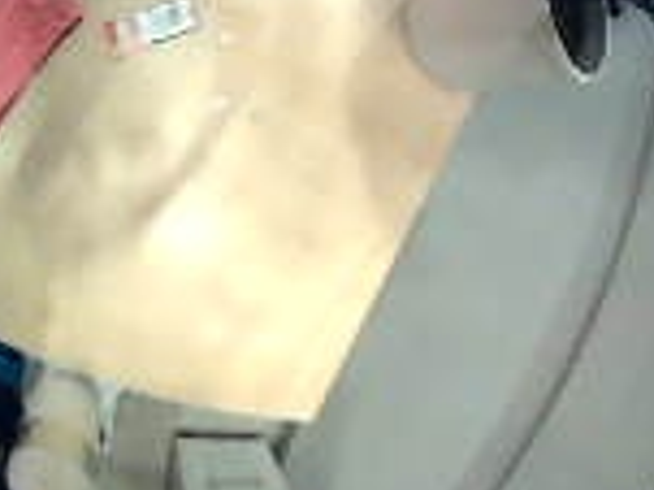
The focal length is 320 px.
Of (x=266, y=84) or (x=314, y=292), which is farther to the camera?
(x=314, y=292)

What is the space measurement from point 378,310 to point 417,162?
2.456 feet

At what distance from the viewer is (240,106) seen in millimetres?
333

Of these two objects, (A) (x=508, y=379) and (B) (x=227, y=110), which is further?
(A) (x=508, y=379)

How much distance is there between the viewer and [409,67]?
395 millimetres

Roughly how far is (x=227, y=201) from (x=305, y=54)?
0.19 m

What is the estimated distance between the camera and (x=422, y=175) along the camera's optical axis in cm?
45.0

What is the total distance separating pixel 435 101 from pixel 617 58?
77.4 centimetres

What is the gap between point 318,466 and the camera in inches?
43.16

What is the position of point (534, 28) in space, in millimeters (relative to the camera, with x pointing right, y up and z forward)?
(182, 203, 222)

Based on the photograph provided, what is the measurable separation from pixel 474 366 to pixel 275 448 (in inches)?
42.91

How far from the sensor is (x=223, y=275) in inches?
14.72

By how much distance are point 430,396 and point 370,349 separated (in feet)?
0.97

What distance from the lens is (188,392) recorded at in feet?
1.27

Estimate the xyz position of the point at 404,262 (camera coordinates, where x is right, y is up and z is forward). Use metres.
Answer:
(0.261, -0.060, 1.075)

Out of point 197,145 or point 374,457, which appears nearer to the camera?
point 197,145

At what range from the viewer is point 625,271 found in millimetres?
507

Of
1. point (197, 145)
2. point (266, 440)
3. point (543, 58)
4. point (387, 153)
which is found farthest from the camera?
point (266, 440)

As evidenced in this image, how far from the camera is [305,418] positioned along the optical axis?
475mm

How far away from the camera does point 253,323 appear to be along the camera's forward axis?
1.325 feet

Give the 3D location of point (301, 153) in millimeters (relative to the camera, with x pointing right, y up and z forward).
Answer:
(-32, 105, 373)

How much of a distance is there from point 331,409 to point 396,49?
1154 mm

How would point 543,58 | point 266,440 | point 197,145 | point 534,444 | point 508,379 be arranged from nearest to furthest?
point 543,58, point 197,145, point 534,444, point 508,379, point 266,440
